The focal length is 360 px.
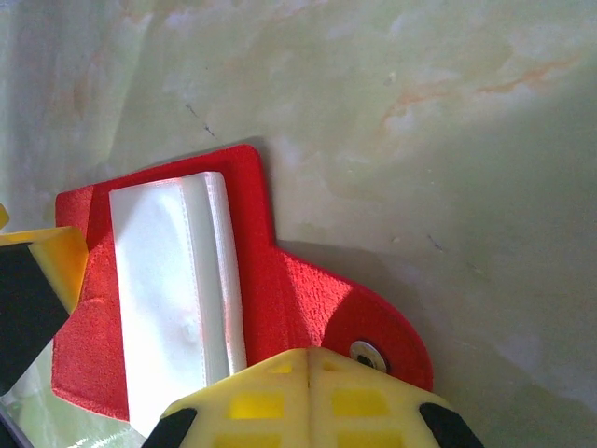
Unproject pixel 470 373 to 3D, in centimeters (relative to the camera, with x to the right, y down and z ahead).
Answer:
(3.5, 3.1, 7.4)

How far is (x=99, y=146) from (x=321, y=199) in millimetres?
126

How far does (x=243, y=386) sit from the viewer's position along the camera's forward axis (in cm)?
7.2

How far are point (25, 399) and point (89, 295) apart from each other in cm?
17.9

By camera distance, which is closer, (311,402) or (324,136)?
(311,402)

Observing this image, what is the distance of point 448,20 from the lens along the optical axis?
71 millimetres

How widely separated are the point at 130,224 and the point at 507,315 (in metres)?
0.125

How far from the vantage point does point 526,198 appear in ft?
0.214

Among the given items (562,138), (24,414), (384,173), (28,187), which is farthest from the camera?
(24,414)

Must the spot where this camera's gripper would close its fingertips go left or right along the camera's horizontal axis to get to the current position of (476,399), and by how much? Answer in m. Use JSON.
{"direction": "right", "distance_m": 0.034}

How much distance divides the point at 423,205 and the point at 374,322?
2.9cm

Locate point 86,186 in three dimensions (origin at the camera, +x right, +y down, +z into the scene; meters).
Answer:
(-0.104, -0.019, 0.174)

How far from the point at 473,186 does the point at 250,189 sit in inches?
2.34

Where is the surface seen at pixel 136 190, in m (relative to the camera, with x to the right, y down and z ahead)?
(-0.060, -0.012, 0.131)

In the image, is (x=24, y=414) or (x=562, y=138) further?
(x=24, y=414)

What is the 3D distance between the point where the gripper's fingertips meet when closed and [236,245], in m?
0.041

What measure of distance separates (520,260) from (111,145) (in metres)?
0.160

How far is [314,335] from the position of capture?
94 mm

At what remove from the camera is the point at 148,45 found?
0.135m

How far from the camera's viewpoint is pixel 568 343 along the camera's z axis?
0.063 meters

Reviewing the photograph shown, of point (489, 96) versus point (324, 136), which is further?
point (324, 136)

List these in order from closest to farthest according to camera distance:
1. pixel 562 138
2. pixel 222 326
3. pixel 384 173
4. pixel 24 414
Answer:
pixel 562 138, pixel 384 173, pixel 222 326, pixel 24 414

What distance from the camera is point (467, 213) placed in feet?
0.235

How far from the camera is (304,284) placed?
0.313ft

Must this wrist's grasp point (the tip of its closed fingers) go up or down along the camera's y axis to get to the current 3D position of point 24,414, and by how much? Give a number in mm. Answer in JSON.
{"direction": "down", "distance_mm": 111}

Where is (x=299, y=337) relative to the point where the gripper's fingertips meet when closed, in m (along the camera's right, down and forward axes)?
(-0.002, -0.006, 0.005)

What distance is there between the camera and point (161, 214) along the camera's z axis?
12.1 centimetres
